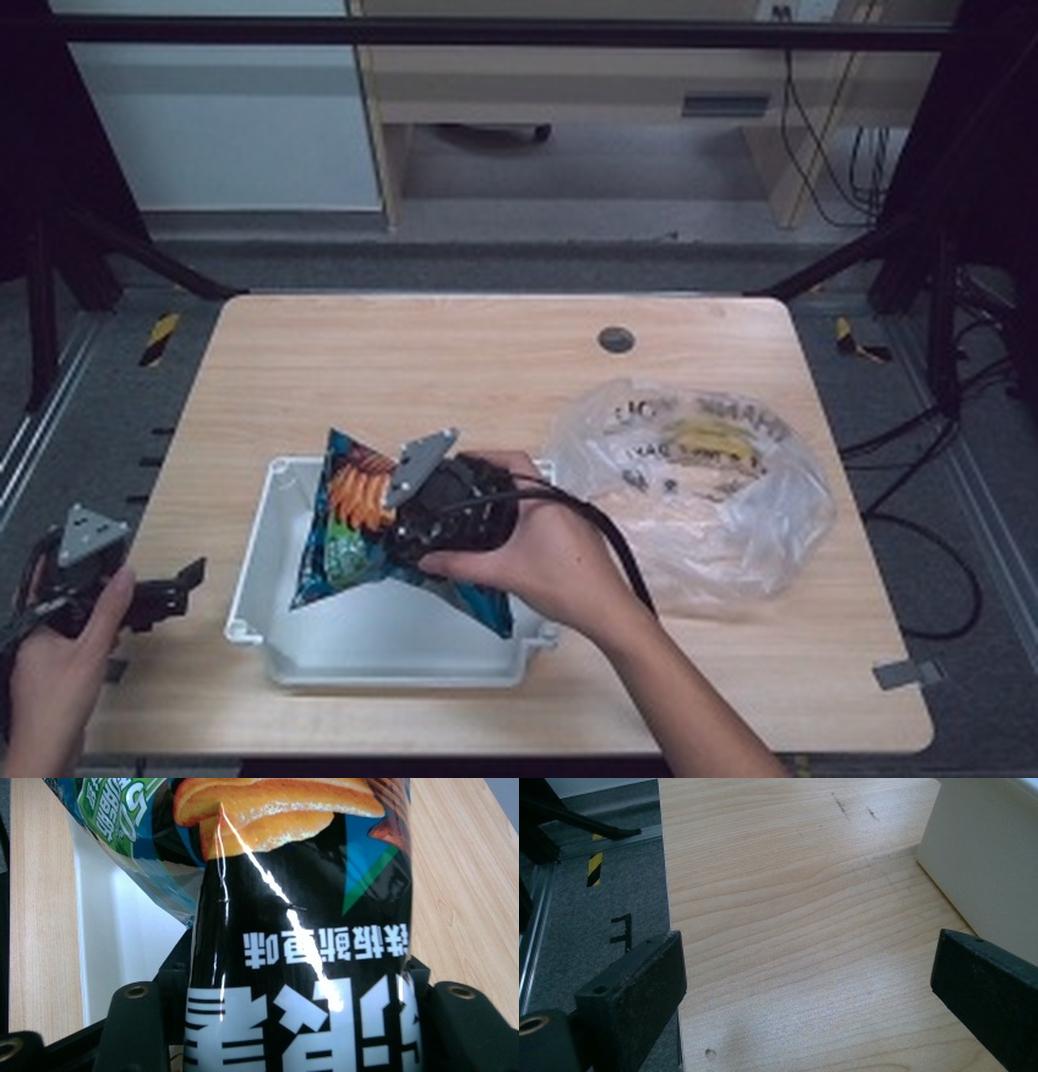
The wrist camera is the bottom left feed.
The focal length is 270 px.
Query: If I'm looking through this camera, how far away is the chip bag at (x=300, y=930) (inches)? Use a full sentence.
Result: Measured from the camera, the chip bag at (x=300, y=930) is 2.3 in away.
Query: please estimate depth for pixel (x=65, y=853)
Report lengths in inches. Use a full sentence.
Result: Pixel (x=65, y=853) is at a depth of 9.1 in.
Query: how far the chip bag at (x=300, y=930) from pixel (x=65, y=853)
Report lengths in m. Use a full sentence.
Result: The chip bag at (x=300, y=930) and pixel (x=65, y=853) sit about 0.257 m from each other.
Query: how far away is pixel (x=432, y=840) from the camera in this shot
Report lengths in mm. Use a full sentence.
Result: Along the camera's viewing axis, pixel (x=432, y=840) is 328 mm out.
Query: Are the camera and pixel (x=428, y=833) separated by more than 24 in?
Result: no
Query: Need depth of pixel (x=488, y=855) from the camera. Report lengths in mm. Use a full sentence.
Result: In camera coordinates, pixel (x=488, y=855) has a depth of 340 mm.
